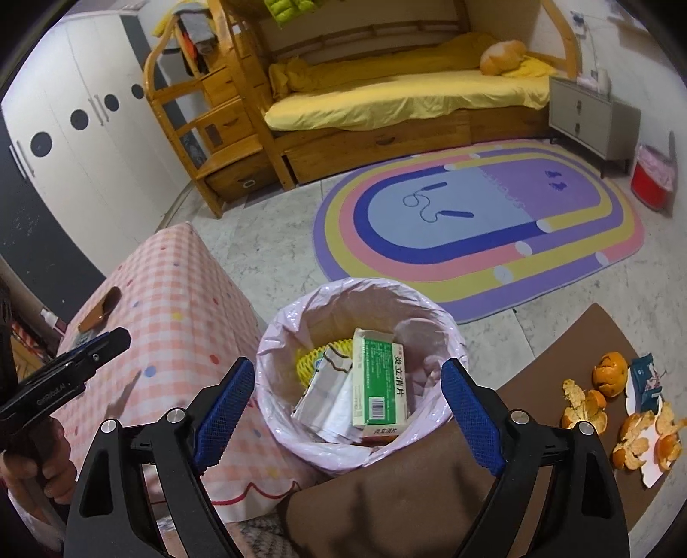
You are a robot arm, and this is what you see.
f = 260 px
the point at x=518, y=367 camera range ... 0.492 m
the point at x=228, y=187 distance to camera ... 1.325 m
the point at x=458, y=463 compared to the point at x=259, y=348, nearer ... the point at x=458, y=463
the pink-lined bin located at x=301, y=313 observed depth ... 0.389 m
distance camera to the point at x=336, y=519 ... 0.187 m
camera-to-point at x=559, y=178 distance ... 0.821 m
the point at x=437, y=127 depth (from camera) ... 1.055 m
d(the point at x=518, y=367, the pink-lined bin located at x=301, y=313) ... 0.487 m
